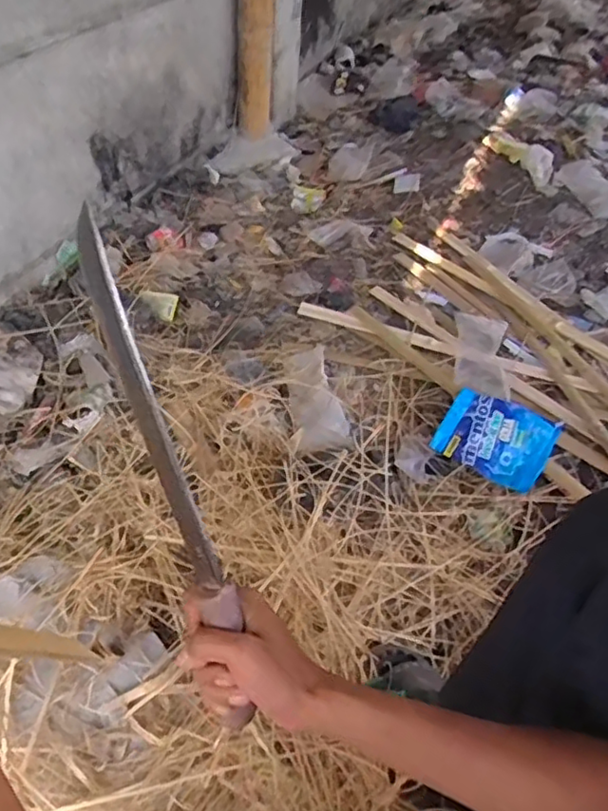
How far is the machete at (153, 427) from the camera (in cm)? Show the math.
Endpoints: (82, 205), (232, 633)
Physical span ≈ 33.3 cm
Apparent span = sqrt((232 - 82)^2 + (633 - 205)^2) = 454 px
Focal length ≈ 620 px
Distance from the camera = focal length * physical span / apparent span = 620 * 33.3 / 454 = 45.5 cm
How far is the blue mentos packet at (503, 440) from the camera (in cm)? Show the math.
Endpoints: (446, 413), (547, 462)
Physical span ≈ 20.4 cm
Apparent span = sqrt((547 - 446)^2 + (462 - 413)^2) = 112 px
Distance from the camera = focal length * physical span / apparent span = 620 * 20.4 / 112 = 112.9 cm
